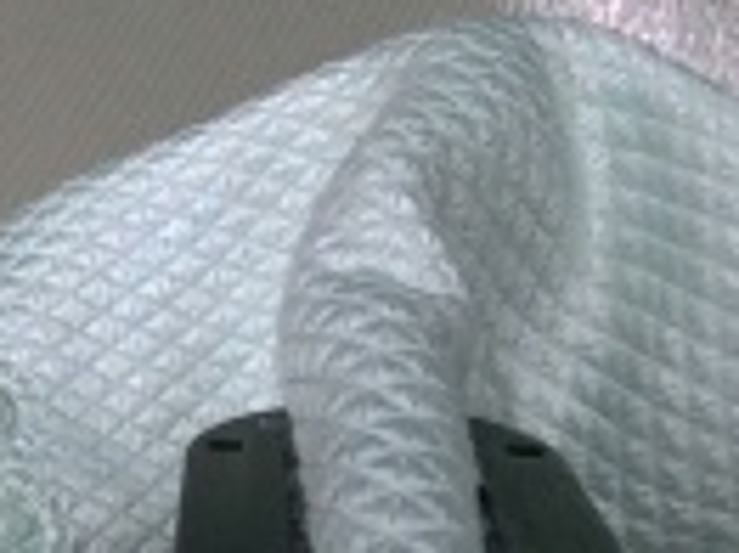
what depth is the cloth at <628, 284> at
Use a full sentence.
The distance between the lens and the cloth at <628, 284> is 16.4 cm.
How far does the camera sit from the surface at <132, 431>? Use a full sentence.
From the lens, the surface at <132, 431> is about 15.0 cm away.
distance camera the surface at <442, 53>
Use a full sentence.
Along the camera's viewing axis, the surface at <442, 53> is 16.9 cm out.
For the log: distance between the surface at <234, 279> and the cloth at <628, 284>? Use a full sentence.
The Euclidean distance from the surface at <234, 279> to the cloth at <628, 284> measures 5.1 cm.
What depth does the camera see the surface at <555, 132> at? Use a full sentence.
The surface at <555, 132> is at a depth of 16.7 cm.
